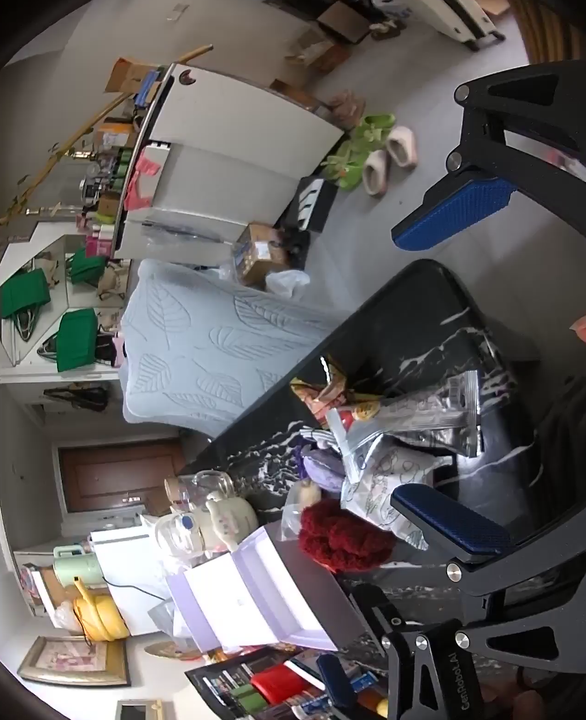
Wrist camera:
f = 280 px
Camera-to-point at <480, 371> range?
18.3cm.
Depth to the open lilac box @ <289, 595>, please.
39.9cm.
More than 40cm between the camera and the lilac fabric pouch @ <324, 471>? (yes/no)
No.
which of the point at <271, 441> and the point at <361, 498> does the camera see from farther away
The point at <271, 441>.
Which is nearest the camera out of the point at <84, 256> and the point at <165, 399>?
The point at <165, 399>.
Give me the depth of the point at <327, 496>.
32.3cm.
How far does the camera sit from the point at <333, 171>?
121.7cm.
